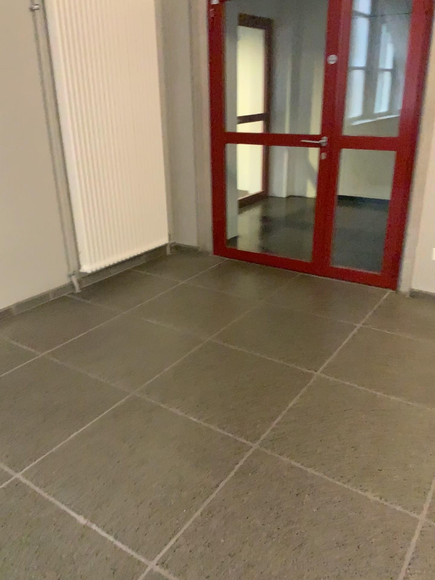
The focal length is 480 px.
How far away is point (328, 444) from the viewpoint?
6.87 ft

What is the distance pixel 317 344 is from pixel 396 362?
0.46 meters

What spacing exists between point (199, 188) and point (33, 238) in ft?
5.23

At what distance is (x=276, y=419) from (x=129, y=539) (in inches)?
34.1

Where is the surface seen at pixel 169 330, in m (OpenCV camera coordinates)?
(-0.30, 0.30, 3.11)

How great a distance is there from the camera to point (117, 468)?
1.97 m

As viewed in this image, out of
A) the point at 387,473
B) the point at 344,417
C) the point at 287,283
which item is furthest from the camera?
the point at 287,283

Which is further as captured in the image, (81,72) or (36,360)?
(81,72)

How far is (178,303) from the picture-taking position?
3.51 meters

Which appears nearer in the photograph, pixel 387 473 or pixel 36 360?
pixel 387 473

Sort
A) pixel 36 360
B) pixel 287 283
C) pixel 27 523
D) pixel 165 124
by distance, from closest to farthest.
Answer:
pixel 27 523, pixel 36 360, pixel 287 283, pixel 165 124

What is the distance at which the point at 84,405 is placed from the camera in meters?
2.38

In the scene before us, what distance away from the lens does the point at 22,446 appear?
2.10 meters

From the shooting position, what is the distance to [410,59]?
3.13 meters

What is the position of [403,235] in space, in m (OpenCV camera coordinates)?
(1.34, -0.34, 3.46)

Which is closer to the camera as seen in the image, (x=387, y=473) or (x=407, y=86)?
(x=387, y=473)

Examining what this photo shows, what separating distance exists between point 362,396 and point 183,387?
90cm

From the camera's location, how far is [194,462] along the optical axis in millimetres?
2002

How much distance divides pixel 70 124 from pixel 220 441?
7.84 ft

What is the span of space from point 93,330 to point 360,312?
1.80 m

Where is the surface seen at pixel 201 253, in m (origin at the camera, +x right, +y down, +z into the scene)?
(-0.14, -0.28, 4.51)

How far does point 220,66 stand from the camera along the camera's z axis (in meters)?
3.91

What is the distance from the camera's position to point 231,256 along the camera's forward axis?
170 inches
